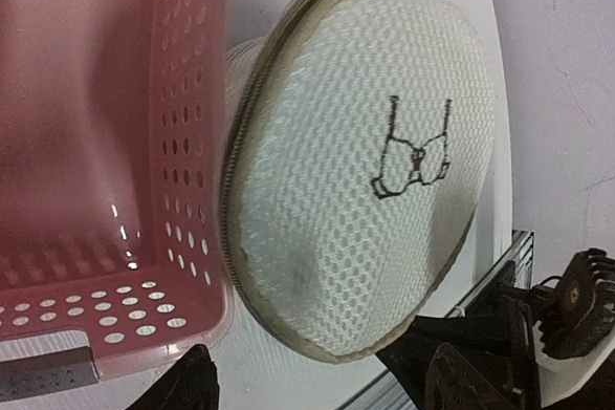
Query: How much left-right adjustment before the fingers are lined up with the pink basket @ (x=112, y=19)? Tell me briefly.
Result: 12.4 cm left.
Query: How much left-right adjustment before the fingers are lined up with the black bra drawing @ (x=405, y=164)? Tell me briefly.
Result: 3.2 cm right.
Query: To point my fingers straight at the black bra drawing @ (x=405, y=164), up or down in my image? Tell me briefly.
Result: Direction: up.
Query: Moving forward 9.6 cm along where it's aimed, does the hand stay short of the black bra drawing @ (x=405, y=164)? Return a boolean.
Result: false
Query: How deep is the pink basket @ (x=112, y=19) relative to the fingertips, in the gripper's pointing direction? Tell me briefly.
Result: Roughly 13.2 cm.
